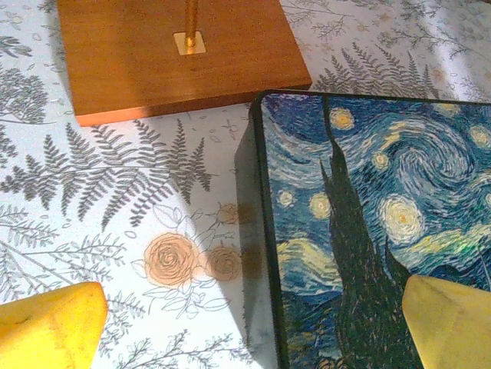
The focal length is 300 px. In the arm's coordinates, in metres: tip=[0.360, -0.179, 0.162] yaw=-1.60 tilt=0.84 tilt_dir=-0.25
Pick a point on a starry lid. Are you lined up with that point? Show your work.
Starry lid: pixel (368, 207)
Where the gripper would land, going straight down: (207, 297)
Gap right in the image ~ 0.087 m
Gap up in the image ~ 0.049 m
Image right, in the arm's axes = (cos(yaw), sin(yaw)) = (cos(-1.60), sin(-1.60)) = (-0.029, -1.000)
Image up, in the arm's axes = (-sin(yaw), cos(yaw)) = (1.000, -0.029)
Move = gap right * image right + gap up * image up = 0.087 * (-0.029, -1.000) + 0.049 * (1.000, -0.029) = (0.046, -0.088) m
Target = tip + move = (0.360, -0.179) + (0.046, -0.088) = (0.406, -0.267) m
Distance to move = sqrt(0.046**2 + (-0.088)**2) = 0.099 m
Lined up (within 0.02 m)? 0.099 >= 0.02, so no
